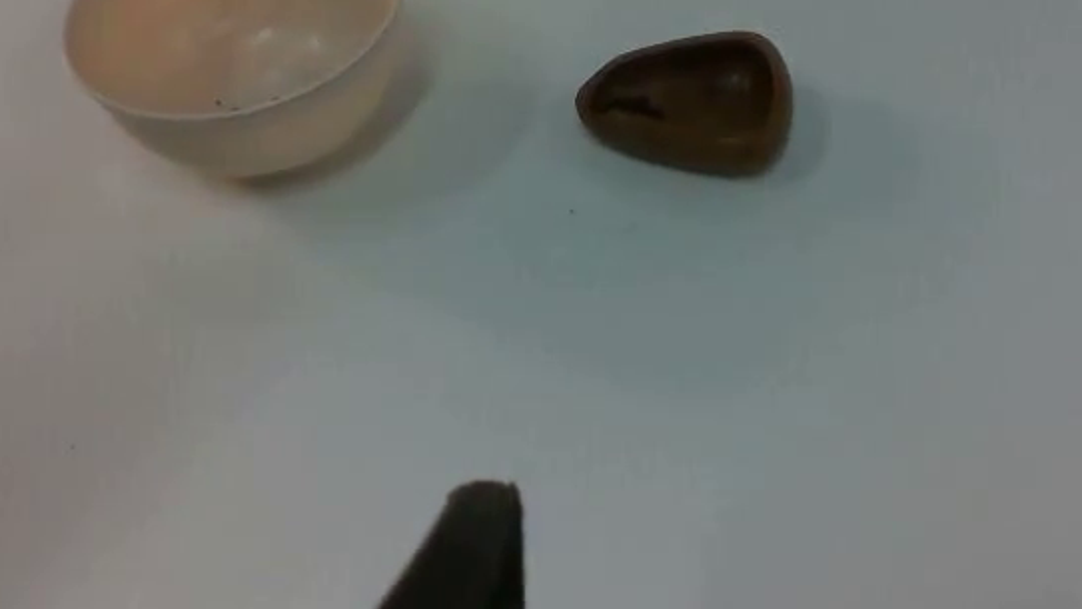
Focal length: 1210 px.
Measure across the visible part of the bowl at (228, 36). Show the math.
Actual size ≈ 13.9 cm
Edge pixels: (66, 38), (396, 38)
Size in the image = 396 − 66 = 330 px
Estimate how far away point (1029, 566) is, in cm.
40.2
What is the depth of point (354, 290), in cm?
50.2
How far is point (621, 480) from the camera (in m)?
0.435
